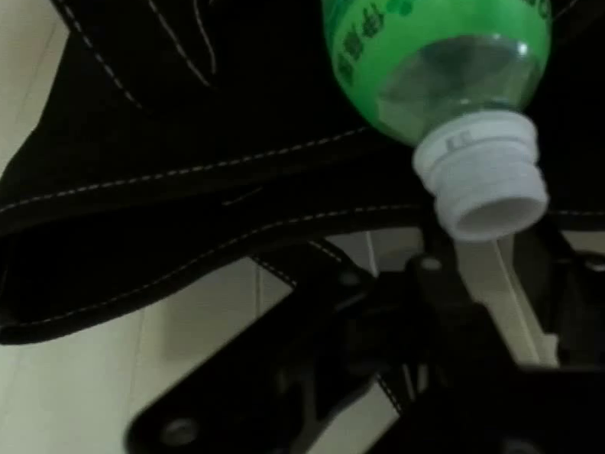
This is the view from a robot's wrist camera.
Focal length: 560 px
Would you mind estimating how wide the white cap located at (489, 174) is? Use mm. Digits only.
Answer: 27
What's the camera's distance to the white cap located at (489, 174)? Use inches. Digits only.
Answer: 5.1
